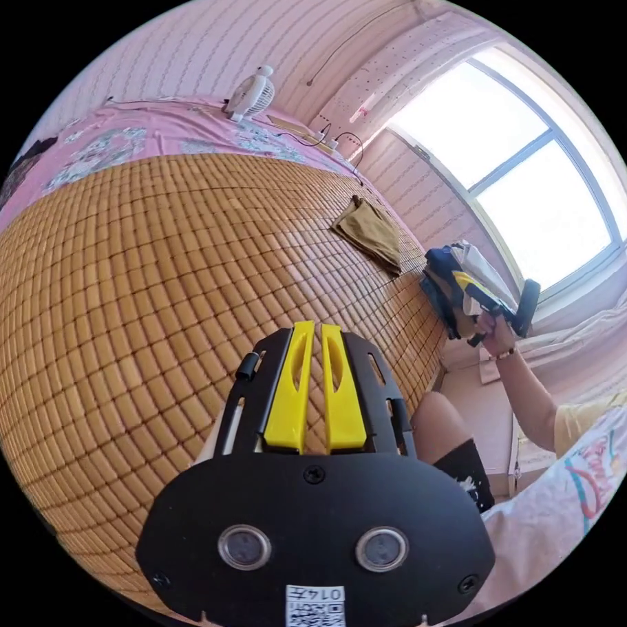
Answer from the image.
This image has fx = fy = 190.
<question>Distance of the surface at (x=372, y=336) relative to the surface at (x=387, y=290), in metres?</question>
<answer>0.171 m</answer>
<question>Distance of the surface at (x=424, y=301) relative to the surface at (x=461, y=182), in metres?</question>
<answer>1.315 m</answer>
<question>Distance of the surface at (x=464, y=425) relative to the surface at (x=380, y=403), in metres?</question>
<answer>0.451 m</answer>
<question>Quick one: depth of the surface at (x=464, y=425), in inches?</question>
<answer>12.2 in</answer>
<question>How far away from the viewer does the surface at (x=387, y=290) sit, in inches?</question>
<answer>19.0 in</answer>
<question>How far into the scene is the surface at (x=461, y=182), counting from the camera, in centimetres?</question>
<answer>102.1 cm</answer>
